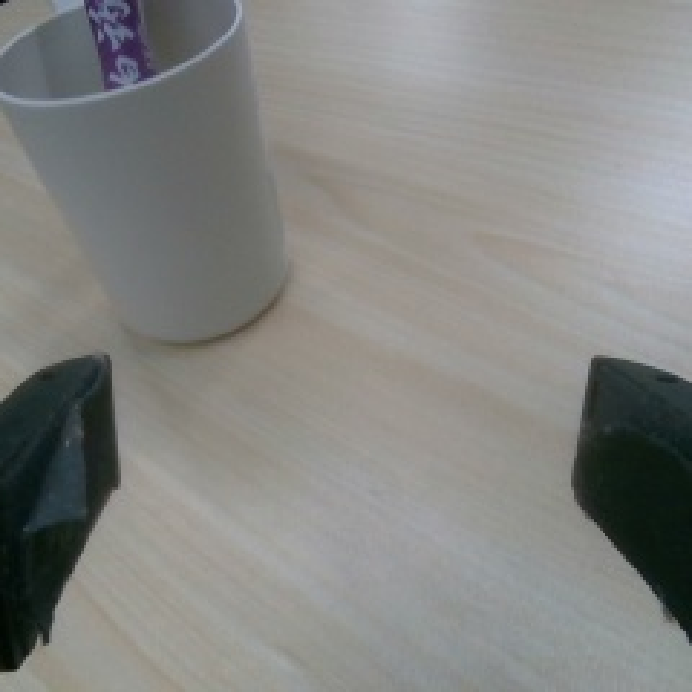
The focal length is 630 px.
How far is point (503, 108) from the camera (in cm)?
30.1
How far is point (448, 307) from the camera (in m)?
0.221
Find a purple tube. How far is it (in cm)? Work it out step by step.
Position in the image: (134, 53)
Edge pixels: (97, 45), (142, 34)
Apparent size = sqrt((142 - 97)^2 + (45 - 34)^2) = 46 px
Actual size ≈ 1.3 cm
Distance from the camera = focal length * actual size / apparent size = 630 * 1.3 / 46 = 17.8 cm
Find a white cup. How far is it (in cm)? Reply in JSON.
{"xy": [145, 151], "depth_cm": 16.9}
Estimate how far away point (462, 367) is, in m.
0.203
